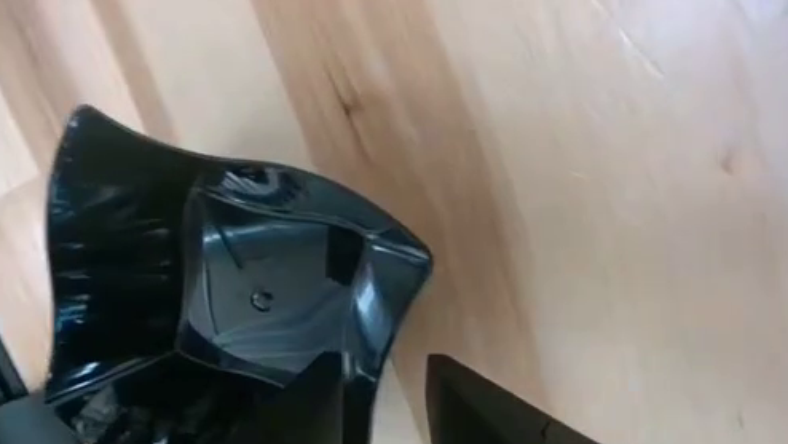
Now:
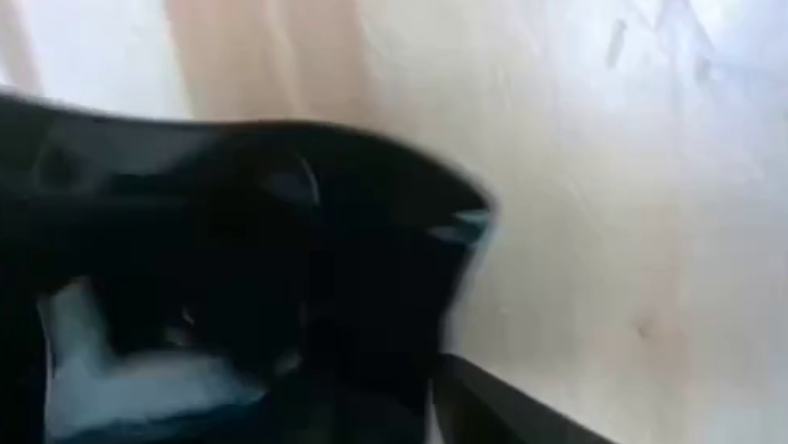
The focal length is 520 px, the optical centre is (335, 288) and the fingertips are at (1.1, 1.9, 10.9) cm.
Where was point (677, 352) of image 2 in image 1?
[767, 181]
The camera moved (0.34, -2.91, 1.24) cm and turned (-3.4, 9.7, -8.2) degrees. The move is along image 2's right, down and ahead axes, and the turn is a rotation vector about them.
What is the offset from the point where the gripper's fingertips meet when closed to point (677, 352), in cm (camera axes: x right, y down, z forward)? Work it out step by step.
Same point in image 1: (767, 181)
Lens distortion: small
Without the rotation = (767, 181) rotated by (3.4, -9.7, 8.2) degrees = (650, 213)
Shift in y = 213 - 352 = -139 px
Pixels from centre = 213 - 288 = -75 px
Depth = (focal length * move down - pixels from centre * move ahead) / shift = (520 * (-2.91) - (-75) * 1.24) / (-139) = (-1513.2 - (-93)) / (-139) = -1420.2 / (-139) = 10.2 cm
Right of the camera = (x - centre x) * depth / focal length = (677 - 335) * 10.2 / 520 = 6.7 cm
Down from the camera = (y - centre y) * depth / focal length = (352 - 288) * 10.2 / 520 = 1.3 cm
Offset = (right, down, depth) - fingertips = (6.7, 1.3, 10.2) - (1.1, 1.9, 10.9) = (5.6, -0.6, -0.7) cm
Is that point where the fingertips would close? no
